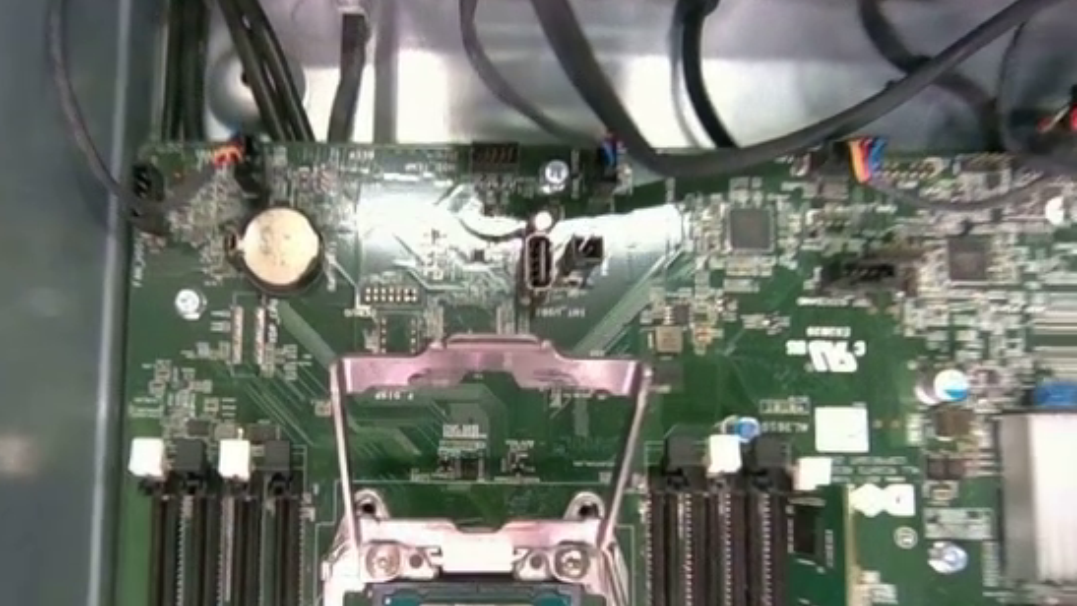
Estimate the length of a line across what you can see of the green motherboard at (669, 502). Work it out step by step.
True span: about 22.4 cm
Edges: (123, 501), (1001, 503)
Span in the image = sqrt((1001 - 123)^2 + (503 - 501)^2) = 878 px
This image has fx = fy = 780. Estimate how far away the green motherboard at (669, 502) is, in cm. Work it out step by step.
Distance from the camera = focal length * true span / span in the image = 780 * 22.4 / 878 = 19.9 cm
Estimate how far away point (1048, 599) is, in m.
0.196
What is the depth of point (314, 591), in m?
0.195
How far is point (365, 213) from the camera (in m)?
0.205
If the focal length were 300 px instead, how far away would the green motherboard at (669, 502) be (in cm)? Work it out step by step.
Distance from the camera = focal length * true span / span in the image = 300 * 22.4 / 878 = 7.7 cm
